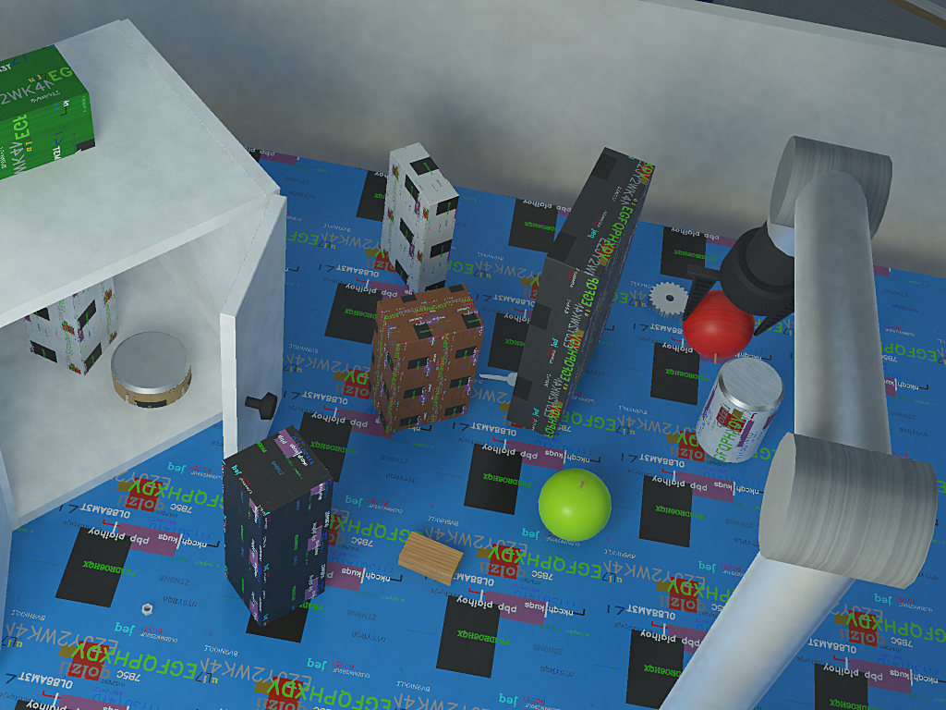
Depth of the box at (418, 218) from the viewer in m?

1.63 meters

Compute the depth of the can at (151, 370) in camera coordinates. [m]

1.55 meters

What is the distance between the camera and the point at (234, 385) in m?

1.34 meters

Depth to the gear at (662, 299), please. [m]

1.76 meters

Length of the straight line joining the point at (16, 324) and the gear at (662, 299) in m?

0.76 meters

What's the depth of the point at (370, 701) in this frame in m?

1.41 meters

